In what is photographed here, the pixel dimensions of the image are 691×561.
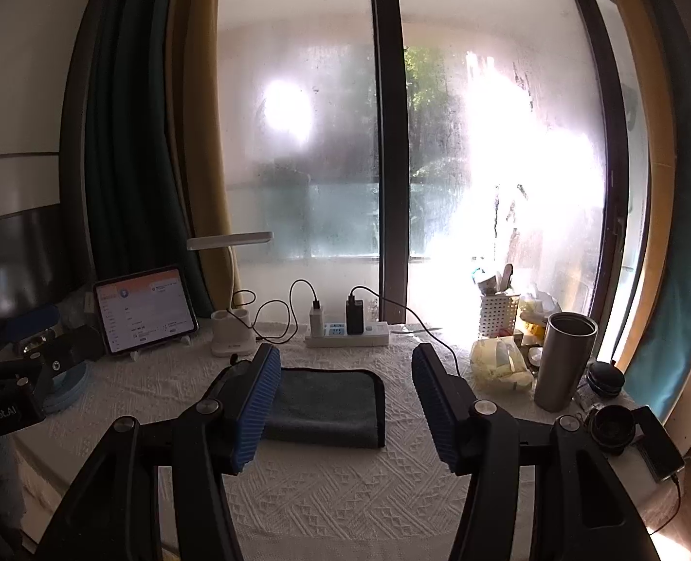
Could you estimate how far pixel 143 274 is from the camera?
613 mm

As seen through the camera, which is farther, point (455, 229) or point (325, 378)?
point (455, 229)

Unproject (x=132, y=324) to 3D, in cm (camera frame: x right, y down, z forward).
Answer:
(-49.8, 10.6, 57.0)

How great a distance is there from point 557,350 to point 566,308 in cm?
71.3

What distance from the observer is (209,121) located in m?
0.553

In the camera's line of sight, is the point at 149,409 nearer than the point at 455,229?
Yes

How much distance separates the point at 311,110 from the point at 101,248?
697mm

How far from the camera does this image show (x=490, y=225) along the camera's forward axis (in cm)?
77.9

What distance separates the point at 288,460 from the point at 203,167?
0.607 metres

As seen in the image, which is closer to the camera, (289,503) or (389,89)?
(289,503)

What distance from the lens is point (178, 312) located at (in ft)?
2.152

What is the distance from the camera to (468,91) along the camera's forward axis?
0.658 metres

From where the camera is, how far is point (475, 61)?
2.048ft

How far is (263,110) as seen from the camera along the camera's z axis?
0.712 m

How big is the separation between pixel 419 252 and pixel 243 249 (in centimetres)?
49.9

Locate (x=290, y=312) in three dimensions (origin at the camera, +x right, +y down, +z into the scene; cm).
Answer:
(-15.8, 9.3, 84.8)

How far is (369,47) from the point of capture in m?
0.652
